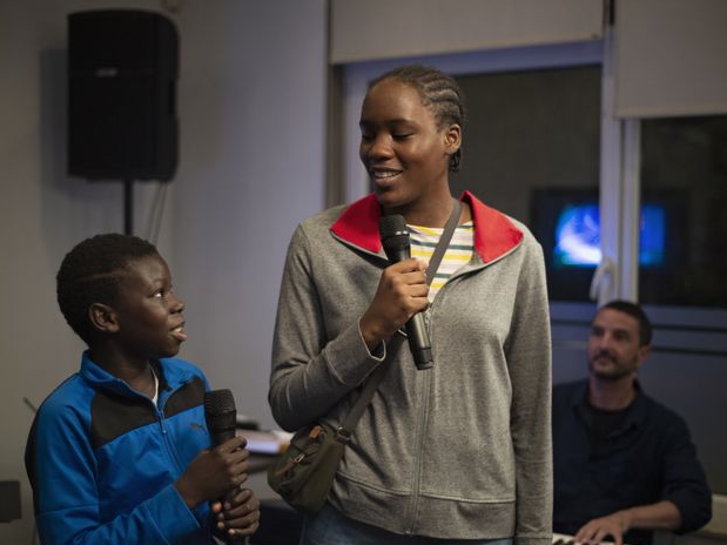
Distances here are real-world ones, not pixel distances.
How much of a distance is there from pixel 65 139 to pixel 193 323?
1.08 m

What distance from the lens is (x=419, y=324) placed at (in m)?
1.35

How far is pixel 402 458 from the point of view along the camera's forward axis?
4.56ft

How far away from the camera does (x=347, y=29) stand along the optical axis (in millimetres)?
3857

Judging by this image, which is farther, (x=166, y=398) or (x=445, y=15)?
(x=445, y=15)

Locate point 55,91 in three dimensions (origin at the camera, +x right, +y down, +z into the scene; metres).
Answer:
(-1.26, -0.74, 3.63)

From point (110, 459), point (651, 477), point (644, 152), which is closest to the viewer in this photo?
point (110, 459)

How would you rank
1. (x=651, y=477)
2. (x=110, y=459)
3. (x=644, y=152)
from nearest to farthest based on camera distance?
(x=110, y=459)
(x=651, y=477)
(x=644, y=152)

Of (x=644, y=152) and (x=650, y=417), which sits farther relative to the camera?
(x=644, y=152)

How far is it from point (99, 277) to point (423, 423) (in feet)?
1.91

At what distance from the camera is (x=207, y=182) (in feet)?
13.9

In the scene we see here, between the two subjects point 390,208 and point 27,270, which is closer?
point 390,208

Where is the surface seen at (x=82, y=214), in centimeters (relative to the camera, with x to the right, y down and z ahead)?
(-119, -25, 378)

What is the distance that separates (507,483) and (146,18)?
267 centimetres

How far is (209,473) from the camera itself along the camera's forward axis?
1338mm

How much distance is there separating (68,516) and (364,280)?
58 centimetres

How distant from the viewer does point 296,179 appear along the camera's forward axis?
13.1 feet

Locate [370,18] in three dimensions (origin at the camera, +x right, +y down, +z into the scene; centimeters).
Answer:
(3, -109, 380)

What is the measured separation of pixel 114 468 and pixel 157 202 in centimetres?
297

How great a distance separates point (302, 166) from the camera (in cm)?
398

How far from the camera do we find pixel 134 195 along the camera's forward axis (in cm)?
410

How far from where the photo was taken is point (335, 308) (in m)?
1.45

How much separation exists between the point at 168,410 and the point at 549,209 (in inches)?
96.6
